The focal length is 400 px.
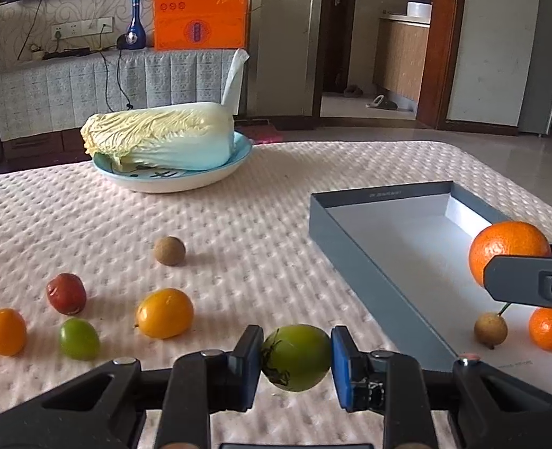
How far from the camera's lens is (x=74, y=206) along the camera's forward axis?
0.407 metres

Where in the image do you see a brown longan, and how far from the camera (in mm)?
(490, 329), 231 mm

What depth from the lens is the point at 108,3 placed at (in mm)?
1700

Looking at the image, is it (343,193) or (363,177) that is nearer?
(343,193)

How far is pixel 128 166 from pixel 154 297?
0.281m

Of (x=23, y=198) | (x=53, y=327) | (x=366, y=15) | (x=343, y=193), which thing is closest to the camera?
(x=53, y=327)

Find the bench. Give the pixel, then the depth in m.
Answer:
(34,229), 0.361 m

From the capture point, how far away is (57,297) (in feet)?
0.815

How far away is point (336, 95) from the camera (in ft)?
10.757

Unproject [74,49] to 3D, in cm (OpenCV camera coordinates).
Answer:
(-106.5, -92.6, 174.4)

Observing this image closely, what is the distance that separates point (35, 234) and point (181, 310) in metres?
0.221

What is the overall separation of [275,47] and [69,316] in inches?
80.91

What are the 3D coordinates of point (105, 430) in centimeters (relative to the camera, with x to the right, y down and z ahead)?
(-3.3, 3.8, 6.2)

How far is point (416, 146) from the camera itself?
64.7cm

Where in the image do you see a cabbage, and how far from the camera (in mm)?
(161, 136), 443 mm

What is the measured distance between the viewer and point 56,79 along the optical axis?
1.471 metres

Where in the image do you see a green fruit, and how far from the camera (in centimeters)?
[297,357], 12.7 centimeters

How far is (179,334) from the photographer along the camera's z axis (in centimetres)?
25.3

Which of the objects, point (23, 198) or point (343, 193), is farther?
point (23, 198)

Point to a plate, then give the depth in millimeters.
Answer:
(214,176), 435 millimeters

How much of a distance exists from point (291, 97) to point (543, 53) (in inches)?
87.99

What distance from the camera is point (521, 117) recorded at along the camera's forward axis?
2783mm
